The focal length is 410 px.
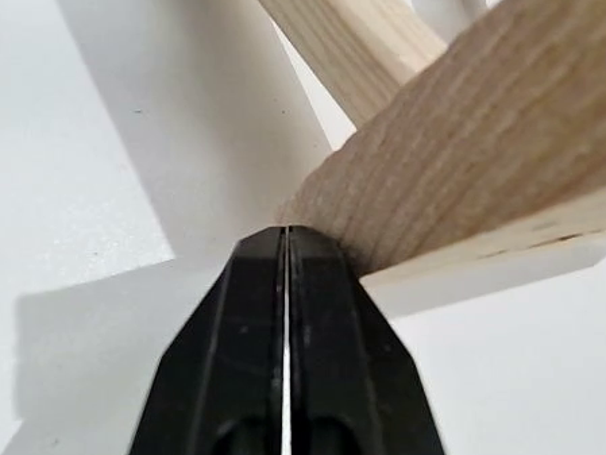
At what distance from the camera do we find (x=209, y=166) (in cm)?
13.5

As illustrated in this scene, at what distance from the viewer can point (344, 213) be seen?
0.298ft

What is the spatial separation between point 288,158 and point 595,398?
17.0cm

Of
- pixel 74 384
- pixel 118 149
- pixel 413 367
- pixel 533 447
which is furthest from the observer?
pixel 533 447

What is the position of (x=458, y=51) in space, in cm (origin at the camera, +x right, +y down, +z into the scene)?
(2.4, -2.7, 6.4)

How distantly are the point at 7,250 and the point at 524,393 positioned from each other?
0.182m

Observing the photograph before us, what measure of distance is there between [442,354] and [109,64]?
153 mm

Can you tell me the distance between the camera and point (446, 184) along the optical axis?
0.224 feet

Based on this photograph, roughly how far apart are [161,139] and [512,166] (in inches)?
4.15

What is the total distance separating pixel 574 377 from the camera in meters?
0.182

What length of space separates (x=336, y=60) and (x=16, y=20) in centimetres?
9.9

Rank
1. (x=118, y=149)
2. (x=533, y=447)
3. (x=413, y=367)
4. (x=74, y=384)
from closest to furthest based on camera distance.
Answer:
(x=413, y=367) < (x=74, y=384) < (x=118, y=149) < (x=533, y=447)

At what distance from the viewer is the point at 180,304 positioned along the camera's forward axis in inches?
4.44

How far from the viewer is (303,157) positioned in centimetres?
15.7

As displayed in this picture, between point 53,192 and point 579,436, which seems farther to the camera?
point 579,436

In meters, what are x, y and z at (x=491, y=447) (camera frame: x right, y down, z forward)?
(0.066, 0.077, 0.145)

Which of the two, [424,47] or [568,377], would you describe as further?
[568,377]

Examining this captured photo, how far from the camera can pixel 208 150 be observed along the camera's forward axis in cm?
13.7

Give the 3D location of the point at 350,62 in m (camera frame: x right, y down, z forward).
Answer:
(0.013, -0.047, 0.117)

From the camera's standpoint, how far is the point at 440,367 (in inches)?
5.84

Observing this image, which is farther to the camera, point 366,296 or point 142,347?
point 142,347

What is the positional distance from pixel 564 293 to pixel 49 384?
0.217 m

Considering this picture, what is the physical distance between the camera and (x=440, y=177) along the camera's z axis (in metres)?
0.069
